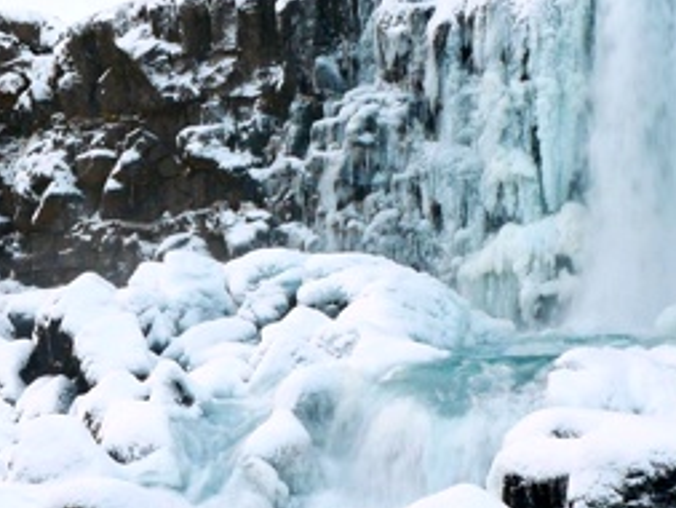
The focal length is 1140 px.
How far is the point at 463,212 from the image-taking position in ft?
91.3

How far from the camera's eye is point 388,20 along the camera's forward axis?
3007 centimetres

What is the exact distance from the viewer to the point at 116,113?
33.4 metres

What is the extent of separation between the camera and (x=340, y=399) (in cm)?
1698

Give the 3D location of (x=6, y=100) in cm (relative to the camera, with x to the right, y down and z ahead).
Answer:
(-1034, -478, 3541)

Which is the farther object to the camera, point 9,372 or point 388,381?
point 9,372

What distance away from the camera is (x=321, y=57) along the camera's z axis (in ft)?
102

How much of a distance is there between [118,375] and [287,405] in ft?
11.2

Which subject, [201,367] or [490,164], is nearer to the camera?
[201,367]

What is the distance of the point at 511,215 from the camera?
2734 centimetres

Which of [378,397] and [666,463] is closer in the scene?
[666,463]

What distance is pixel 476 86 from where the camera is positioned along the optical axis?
28.1 metres

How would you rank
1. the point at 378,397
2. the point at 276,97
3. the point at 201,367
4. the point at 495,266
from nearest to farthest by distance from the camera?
the point at 378,397 → the point at 201,367 → the point at 495,266 → the point at 276,97

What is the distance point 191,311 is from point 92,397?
201 inches

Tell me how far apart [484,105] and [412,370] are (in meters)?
11.9

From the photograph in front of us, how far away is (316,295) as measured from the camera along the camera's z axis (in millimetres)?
21486

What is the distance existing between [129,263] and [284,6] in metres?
8.26

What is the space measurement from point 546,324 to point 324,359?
8263 millimetres

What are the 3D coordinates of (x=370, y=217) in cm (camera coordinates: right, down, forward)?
(80, -91, 2928)

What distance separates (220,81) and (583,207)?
1115 cm

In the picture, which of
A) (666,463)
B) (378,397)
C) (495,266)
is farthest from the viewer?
(495,266)

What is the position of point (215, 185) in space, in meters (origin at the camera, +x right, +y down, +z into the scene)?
(-3.44, -1.89, 31.83)

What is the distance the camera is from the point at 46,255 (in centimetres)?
3350
